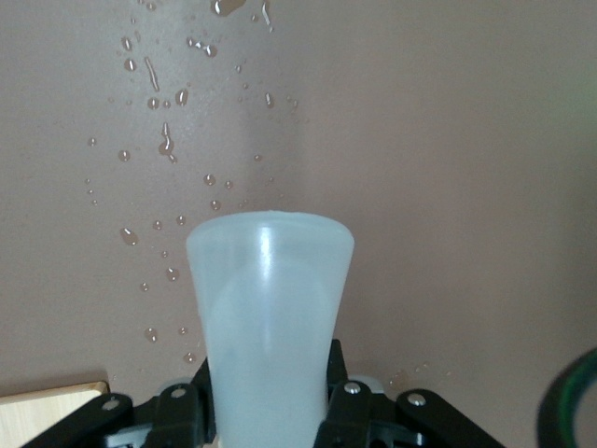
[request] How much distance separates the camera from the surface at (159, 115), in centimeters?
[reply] 31.6
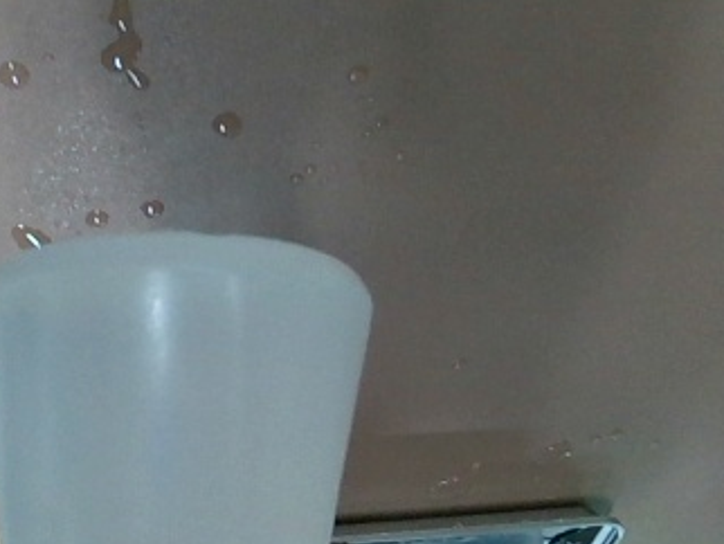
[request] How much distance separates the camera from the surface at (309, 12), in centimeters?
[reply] 28.7
